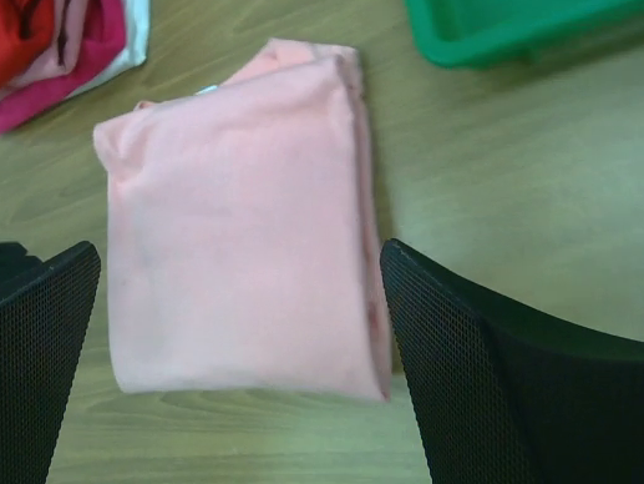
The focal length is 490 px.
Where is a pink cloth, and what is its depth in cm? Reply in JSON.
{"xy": [246, 285], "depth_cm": 32.2}
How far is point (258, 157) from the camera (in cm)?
33.9
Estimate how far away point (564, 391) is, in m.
0.060
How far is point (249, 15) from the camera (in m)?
0.394
